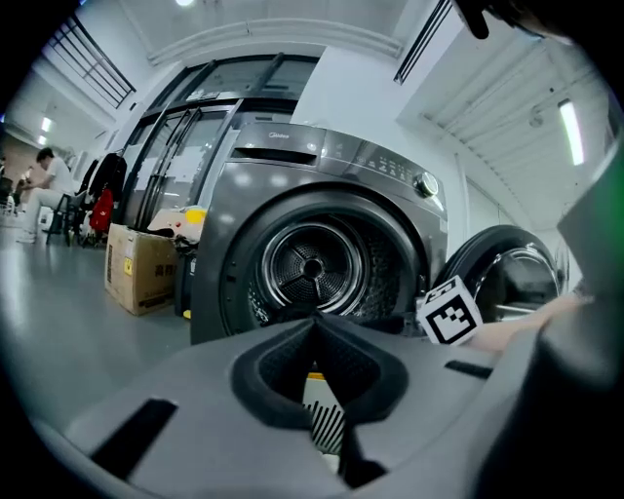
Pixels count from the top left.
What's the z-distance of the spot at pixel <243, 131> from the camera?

11.1 inches

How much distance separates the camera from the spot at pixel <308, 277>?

29.6 inches

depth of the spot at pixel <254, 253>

10.7 inches

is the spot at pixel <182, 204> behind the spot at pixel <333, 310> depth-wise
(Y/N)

Y

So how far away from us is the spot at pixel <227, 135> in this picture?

60.1 inches

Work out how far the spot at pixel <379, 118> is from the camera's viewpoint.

52.4 inches

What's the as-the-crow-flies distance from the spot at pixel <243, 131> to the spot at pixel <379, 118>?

75.2 inches

